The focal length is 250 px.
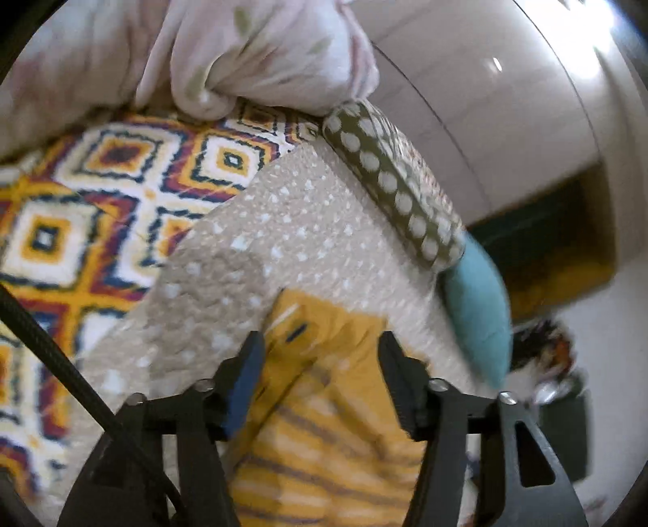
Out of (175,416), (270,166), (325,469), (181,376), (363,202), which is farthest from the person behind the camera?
(363,202)

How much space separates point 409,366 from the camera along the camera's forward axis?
88 millimetres

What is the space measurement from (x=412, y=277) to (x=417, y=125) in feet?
5.604

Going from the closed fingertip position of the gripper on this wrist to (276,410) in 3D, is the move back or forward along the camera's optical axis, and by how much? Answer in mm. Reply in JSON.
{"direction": "forward", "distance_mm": 46}

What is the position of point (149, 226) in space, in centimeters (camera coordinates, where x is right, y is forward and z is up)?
(-14.9, 17.5, 3.9)

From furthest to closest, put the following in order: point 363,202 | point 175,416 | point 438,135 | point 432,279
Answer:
point 438,135 → point 432,279 → point 363,202 → point 175,416

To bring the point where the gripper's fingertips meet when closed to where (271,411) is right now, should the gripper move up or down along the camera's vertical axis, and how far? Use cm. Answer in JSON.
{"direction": "down", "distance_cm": 7.7}

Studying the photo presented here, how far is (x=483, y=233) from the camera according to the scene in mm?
2698

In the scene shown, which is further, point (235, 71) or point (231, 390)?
point (235, 71)

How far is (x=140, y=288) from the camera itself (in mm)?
155

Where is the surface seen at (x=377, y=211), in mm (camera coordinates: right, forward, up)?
(112, 491, 123)

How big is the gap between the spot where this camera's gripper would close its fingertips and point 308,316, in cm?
11.5

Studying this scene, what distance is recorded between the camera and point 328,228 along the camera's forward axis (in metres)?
0.356

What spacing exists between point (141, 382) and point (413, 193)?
0.503 m

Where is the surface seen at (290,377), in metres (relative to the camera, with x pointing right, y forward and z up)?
(-0.027, 0.196, -0.089)

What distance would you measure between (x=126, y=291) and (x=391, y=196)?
17.79 inches

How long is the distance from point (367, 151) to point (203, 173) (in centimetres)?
31.2

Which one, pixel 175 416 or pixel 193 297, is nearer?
pixel 175 416

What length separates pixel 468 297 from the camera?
1.535 ft

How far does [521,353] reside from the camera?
5.622 ft

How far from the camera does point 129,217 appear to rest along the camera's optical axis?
16.2 centimetres

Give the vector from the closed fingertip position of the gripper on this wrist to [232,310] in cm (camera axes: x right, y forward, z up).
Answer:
(-7.8, 7.6, 0.1)

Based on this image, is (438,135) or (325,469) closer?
(325,469)

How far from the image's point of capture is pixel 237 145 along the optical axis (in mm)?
290

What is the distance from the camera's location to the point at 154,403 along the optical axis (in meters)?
0.062

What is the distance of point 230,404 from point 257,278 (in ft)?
0.577

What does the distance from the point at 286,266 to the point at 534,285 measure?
311.2cm
